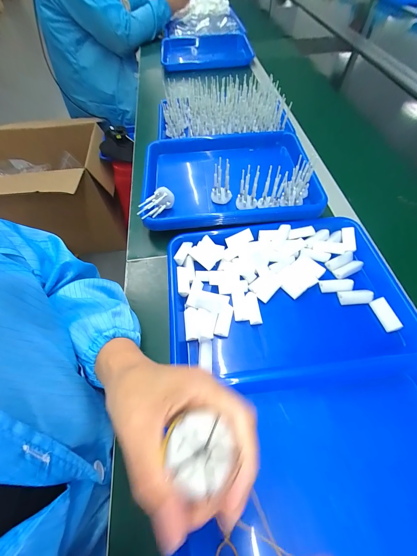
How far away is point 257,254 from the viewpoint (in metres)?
0.383

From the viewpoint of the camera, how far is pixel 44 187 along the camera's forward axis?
31.22 inches

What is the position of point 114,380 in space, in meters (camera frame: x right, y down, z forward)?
(-0.073, 0.080, 0.183)

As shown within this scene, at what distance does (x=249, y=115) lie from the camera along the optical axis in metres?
0.571

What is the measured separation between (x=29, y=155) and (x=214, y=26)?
3.397 feet

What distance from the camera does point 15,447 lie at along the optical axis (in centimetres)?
15.8

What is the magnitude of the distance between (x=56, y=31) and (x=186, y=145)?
955mm

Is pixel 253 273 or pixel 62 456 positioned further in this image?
pixel 253 273

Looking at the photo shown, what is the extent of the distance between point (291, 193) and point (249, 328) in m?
0.263

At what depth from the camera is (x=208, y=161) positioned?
58.6cm

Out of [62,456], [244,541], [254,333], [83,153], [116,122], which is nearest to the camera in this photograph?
[62,456]

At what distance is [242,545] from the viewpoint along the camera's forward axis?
0.222m

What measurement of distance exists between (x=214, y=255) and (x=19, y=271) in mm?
263

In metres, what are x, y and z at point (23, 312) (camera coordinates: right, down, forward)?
(-0.135, 0.025, 0.170)

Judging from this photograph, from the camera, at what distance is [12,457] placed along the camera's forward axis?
0.154 metres

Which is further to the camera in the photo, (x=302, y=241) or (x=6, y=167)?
(x=6, y=167)

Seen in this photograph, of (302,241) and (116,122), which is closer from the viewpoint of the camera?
(302,241)

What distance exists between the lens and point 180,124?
61.2 cm

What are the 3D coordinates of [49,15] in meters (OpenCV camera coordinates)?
(-0.606, -0.998, 0.891)

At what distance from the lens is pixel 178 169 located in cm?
52.2

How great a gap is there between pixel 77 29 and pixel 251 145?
99.2cm

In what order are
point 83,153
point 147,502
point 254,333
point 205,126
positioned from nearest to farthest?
point 147,502 → point 254,333 → point 205,126 → point 83,153

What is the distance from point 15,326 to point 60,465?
0.383ft
